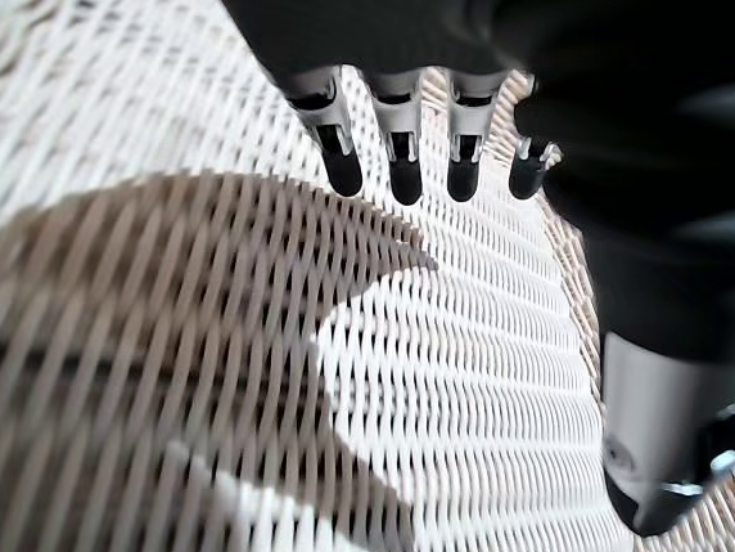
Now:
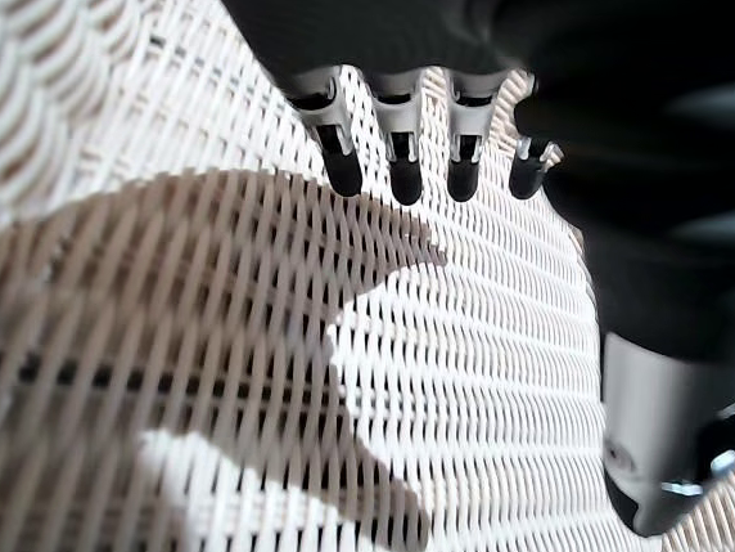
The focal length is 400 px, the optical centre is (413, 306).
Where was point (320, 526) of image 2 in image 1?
[293, 521]
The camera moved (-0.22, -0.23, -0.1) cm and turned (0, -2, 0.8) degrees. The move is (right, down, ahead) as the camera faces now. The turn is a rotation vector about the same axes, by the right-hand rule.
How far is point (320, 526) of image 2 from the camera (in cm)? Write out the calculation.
Same point in image 1: (293, 521)
Lens distortion: small
Corrected for the turn = (293, 521) rotated by (0, 2, -0.8) degrees = (311, 520)
Shift in x = 311 - 320 = -9 px, too small to triangulate
Depth ≈ 11.2 cm
